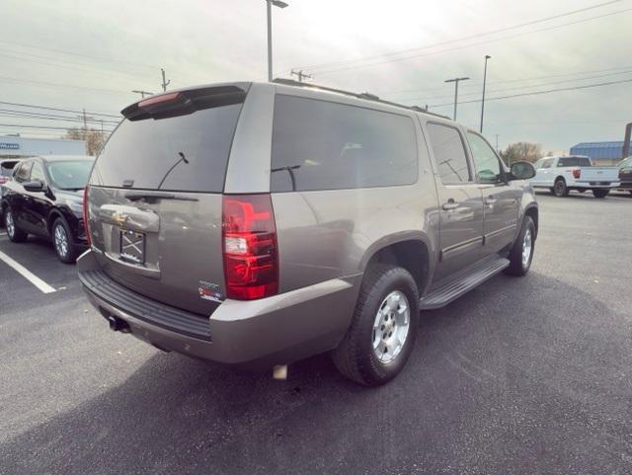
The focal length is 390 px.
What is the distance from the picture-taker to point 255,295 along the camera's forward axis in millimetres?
1895

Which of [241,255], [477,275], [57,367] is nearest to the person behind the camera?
[241,255]

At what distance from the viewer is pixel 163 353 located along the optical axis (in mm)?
3186

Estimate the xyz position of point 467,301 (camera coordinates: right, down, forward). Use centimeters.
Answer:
(169, 72, 436)

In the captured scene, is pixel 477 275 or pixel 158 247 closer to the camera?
pixel 158 247

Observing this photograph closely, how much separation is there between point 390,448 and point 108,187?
2389mm

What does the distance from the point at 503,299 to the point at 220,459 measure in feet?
11.6

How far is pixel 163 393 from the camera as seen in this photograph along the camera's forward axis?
8.69ft

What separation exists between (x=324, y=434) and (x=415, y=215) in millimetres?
1565

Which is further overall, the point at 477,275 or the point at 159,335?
the point at 477,275

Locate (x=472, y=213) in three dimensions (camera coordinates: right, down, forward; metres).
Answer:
(1.47, -0.22, 3.67)

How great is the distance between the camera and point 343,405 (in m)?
2.50

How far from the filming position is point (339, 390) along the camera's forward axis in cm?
266

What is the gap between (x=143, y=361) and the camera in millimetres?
3070

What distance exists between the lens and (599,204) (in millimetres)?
14539

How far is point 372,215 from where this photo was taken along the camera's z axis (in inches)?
96.4

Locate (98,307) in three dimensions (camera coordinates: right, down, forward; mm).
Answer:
(-1481, 477, 2658)

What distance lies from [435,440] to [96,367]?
250 cm

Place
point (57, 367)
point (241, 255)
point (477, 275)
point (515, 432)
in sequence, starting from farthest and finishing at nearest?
point (477, 275), point (57, 367), point (515, 432), point (241, 255)

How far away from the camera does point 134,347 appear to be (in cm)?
332

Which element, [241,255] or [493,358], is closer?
[241,255]

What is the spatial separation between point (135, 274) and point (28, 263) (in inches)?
199

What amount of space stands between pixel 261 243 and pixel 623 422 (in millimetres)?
2359
